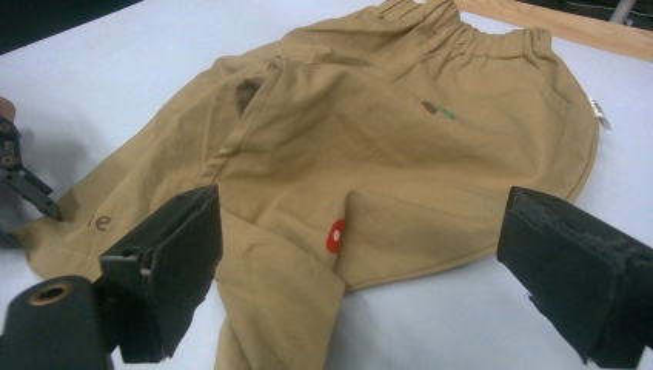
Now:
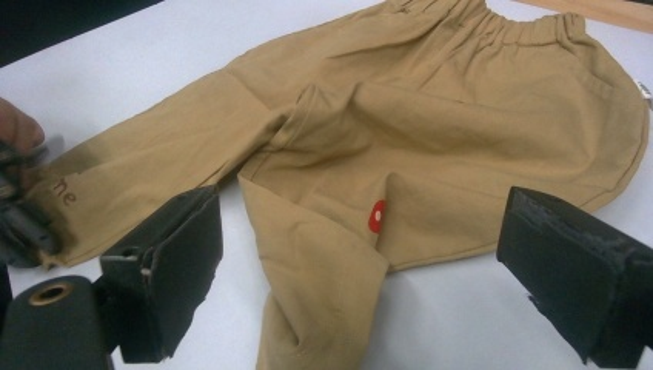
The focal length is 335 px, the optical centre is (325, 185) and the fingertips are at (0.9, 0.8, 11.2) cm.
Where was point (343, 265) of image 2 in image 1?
[299, 288]
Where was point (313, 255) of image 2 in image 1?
[269, 278]
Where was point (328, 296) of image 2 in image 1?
[283, 321]
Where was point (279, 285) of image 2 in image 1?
[235, 311]
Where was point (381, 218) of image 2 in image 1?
[339, 237]
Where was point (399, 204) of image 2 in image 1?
[359, 222]
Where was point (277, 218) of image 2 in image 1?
[233, 239]
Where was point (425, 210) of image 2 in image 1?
[385, 228]
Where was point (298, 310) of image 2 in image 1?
[253, 339]
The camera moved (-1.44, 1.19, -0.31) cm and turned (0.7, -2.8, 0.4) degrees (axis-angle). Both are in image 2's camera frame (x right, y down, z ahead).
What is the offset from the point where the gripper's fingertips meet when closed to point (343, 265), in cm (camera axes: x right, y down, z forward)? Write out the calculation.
Same point in image 1: (299, 288)
Lens distortion: small
With the camera's turn undone = (299, 288) rotated by (-0.7, 2.8, -0.4) degrees = (316, 292)
Parallax in x = 316 - 343 = -27 px
Pixels from centre = 316 - 325 = -9 px
Depth = (focal length × move right - pixels from centre × move ahead) / parallax = (335 × (-1.44) - (-9) × (-0.31)) / (-27) = (-482.4 - 2.79) / (-27) = -485.19 / (-27) = 18.0 cm
Right of the camera = (x - centre x) × depth / focal length = (343 - 325) × 18.0 / 335 = 1.0 cm
Down from the camera = (y - centre y) × depth / focal length = (265 - 185) × 18.0 / 335 = 4.3 cm
From the fingertips = (right, down, depth) - fingertips = (1.0, 4.3, 18.0) - (0.9, 0.8, 11.2) = (0.1, 3.5, 6.8) cm
Between the fingers? no
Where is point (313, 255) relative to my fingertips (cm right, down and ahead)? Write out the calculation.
Same point in image 1: (269, 278)
Lens distortion: small
With the camera's turn undone = (269, 278) rotated by (-0.7, 2.8, -0.4) degrees = (286, 282)
Parallax in x = 286 - 313 = -27 px
Pixels from centre = 286 - 325 = -39 px
Depth = (focal length × move right - pixels from centre × move ahead) / parallax = (335 × (-1.44) - (-39) × (-0.31)) / (-27) = (-482.4 - 12.09) / (-27) = -494.49 / (-27) = 18.3 cm
Right of the camera = (x - centre x) × depth / focal length = (313 - 325) × 18.3 / 335 = -0.7 cm
Down from the camera = (y - centre y) × depth / focal length = (255 - 185) × 18.3 / 335 = 3.8 cm
From the fingertips = (right, down, depth) - fingertips = (-0.7, 3.8, 18.3) - (0.9, 0.8, 11.2) = (-1.6, 3.0, 7.1) cm
Between the fingers? no
